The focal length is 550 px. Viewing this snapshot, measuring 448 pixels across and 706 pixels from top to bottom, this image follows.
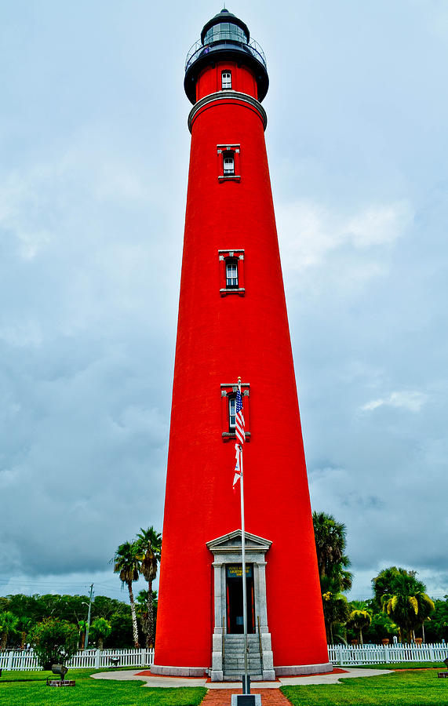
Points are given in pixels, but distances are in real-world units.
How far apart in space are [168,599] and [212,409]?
273 inches

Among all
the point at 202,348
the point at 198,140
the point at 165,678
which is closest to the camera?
the point at 165,678

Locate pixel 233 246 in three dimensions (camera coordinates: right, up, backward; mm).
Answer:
(406, 4583, -23672)

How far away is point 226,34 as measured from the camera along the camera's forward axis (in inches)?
1188

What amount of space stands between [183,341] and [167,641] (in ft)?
37.1

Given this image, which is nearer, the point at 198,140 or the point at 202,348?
the point at 202,348

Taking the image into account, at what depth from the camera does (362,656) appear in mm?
25922

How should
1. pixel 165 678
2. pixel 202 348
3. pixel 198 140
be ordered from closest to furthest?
pixel 165 678 < pixel 202 348 < pixel 198 140

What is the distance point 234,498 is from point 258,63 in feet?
72.6

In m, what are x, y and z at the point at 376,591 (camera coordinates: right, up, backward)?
(11.56, -18.14, -41.69)

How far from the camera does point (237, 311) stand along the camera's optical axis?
73.7 feet

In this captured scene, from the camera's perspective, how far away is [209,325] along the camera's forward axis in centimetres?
2245

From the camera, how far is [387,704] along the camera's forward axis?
11.5 metres

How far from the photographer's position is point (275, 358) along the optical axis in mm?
22250

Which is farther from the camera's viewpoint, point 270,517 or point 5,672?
point 5,672

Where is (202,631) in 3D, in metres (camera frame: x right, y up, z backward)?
(-0.73, -9.23, -18.22)

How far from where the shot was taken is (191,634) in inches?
723

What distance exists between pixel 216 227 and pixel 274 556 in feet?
45.2

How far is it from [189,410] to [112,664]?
42.9 feet

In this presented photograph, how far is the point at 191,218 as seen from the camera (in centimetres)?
2553

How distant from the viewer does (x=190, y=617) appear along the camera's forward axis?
18547mm

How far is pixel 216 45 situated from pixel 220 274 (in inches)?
550

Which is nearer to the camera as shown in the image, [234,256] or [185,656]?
[185,656]
